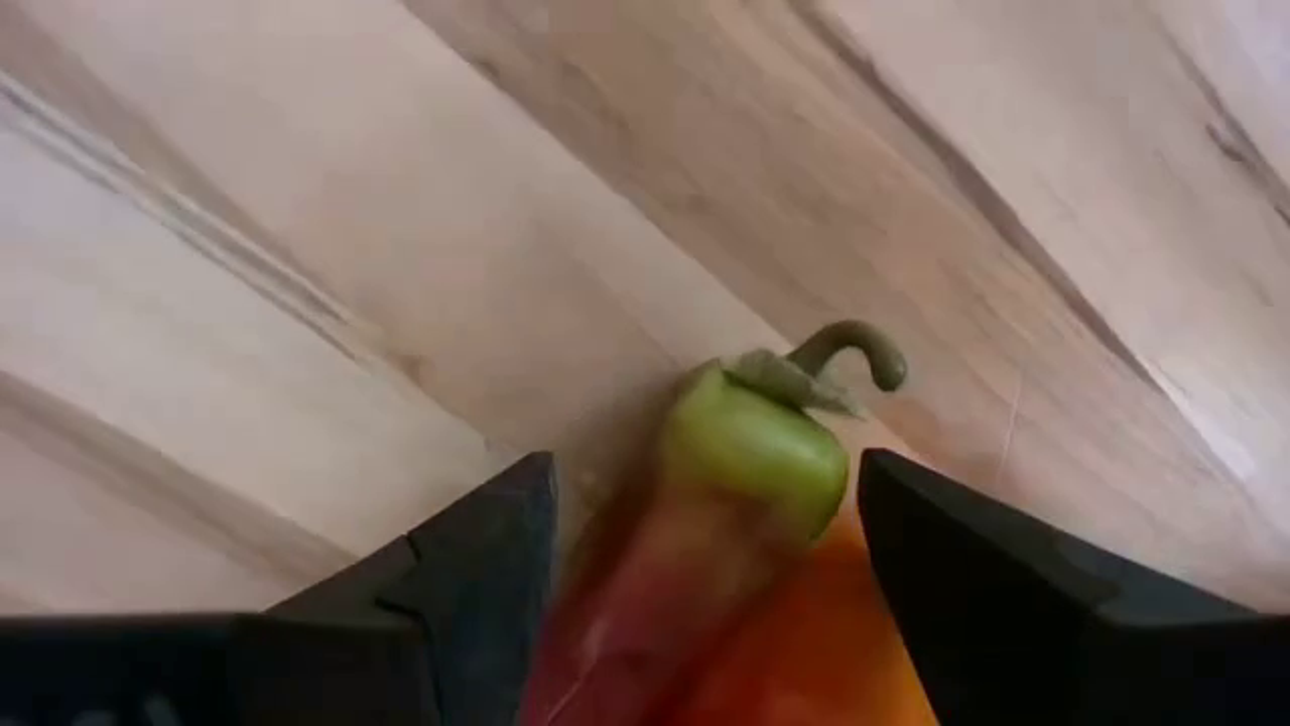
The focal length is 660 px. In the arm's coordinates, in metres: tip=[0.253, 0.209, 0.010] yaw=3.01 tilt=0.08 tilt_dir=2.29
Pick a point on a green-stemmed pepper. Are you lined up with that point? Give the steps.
Green-stemmed pepper: pixel (730, 485)
Where the gripper would land: (723, 475)
Offset right in the picture ≈ 0.001 m
Offset up in the picture ≈ 0.003 m
Picture right, in the arm's axes = (cos(yaw), sin(yaw)) = (cos(3.01), sin(3.01)) = (-0.991, 0.131)
Picture up, in the arm's axes = (-sin(yaw), cos(yaw)) = (-0.131, -0.991)
Move = offset right × picture right + offset up × picture up = 0.001 × (-0.991, 0.131) + 0.003 × (-0.131, -0.991) = (-0.001, -0.003) m
Goal = tip + move = (0.253, 0.209) + (-0.001, -0.003) = (0.252, 0.206) m
Distance to move = √((-0.001)² + (-0.003)²) = 0.003 m
Lined up (within 0.02 m)? 0.003 < 0.02, so yes
